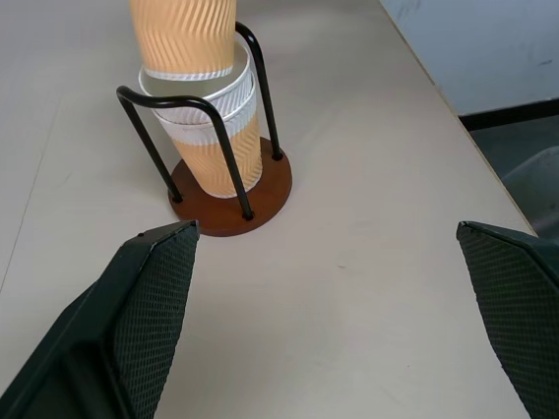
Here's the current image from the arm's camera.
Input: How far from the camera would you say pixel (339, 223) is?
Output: 309mm
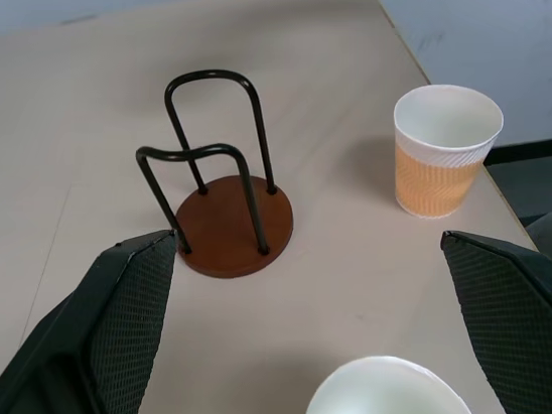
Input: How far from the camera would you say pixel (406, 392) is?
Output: 185mm
